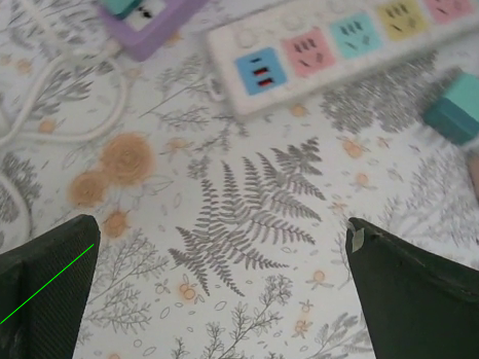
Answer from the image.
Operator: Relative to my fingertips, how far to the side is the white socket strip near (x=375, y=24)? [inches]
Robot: right by 5.0
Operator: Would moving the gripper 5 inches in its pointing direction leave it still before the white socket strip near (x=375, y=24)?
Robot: yes
